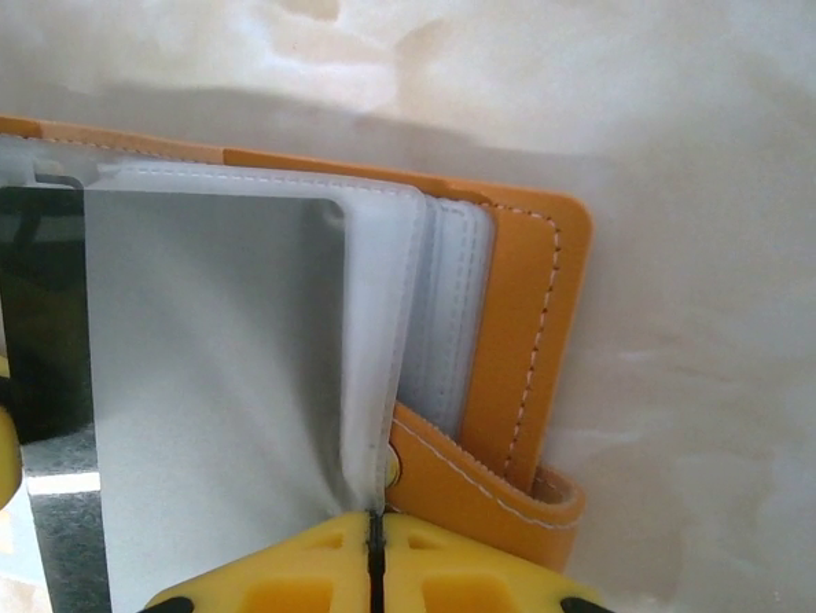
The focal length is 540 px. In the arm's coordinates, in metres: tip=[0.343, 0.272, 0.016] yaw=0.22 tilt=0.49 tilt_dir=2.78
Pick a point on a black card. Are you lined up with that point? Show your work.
Black card: at (40, 316)
Going straight down, the gripper lands at: (394, 522)
Error right in the picture ≈ -0.050 m
Error up in the picture ≈ 0.040 m
Picture right, in the arm's axes = (cos(yaw), sin(yaw)) = (cos(0.22), sin(0.22)) = (0.976, 0.218)
Picture up, in the arm's axes = (-sin(yaw), cos(yaw)) = (-0.218, 0.976)
Move = error right · picture right + error up · picture up = -0.050 · (0.976, 0.218) + 0.040 · (-0.218, 0.976) = (-0.058, 0.028) m
Goal = tip + move = (0.343, 0.272) + (-0.058, 0.028) = (0.285, 0.300) m
Distance to move = √((-0.058)² + 0.028²) = 0.064 m
Lined up (within 0.02 m)? 0.064 ≥ 0.02, so no
